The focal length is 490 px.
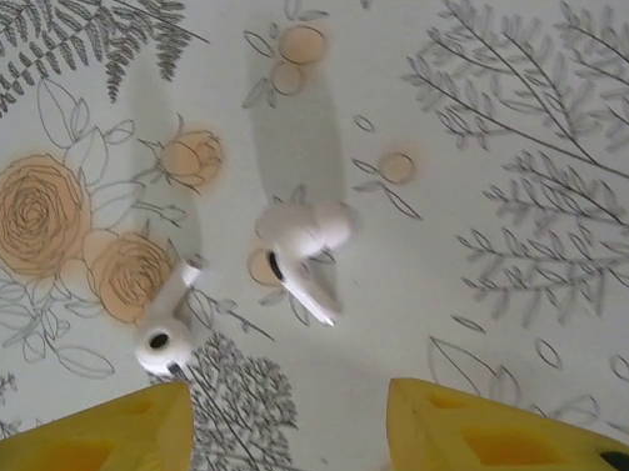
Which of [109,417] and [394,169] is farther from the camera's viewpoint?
[394,169]

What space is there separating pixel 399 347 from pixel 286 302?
0.032 metres

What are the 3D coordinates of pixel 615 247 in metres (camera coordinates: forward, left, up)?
(0.118, -0.070, -0.003)

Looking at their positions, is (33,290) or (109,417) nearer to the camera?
(109,417)

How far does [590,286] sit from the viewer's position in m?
0.119

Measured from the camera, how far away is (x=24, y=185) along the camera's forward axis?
0.497ft

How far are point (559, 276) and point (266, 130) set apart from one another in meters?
0.083

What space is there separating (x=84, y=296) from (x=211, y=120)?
6.7cm

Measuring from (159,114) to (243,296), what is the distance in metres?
0.060

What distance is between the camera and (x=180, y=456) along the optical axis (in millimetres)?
85

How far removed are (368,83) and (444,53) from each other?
2.1cm

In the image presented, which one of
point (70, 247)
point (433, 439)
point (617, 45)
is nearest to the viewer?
point (433, 439)

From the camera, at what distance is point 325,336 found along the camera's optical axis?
131 mm

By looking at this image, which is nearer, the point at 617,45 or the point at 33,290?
the point at 617,45

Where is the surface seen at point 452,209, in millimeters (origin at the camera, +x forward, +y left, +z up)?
(125, -34, 7)

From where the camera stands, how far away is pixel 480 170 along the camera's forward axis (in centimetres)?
12.4

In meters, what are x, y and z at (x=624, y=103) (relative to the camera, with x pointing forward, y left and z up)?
(0.117, -0.073, 0.031)

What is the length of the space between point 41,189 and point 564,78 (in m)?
0.153

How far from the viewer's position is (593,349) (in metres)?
0.118

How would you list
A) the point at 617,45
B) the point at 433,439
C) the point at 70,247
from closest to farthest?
the point at 433,439 < the point at 617,45 < the point at 70,247

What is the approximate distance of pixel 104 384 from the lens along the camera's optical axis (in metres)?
0.144

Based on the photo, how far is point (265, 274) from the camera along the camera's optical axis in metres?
0.135

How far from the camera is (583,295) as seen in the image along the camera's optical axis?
4.68 inches
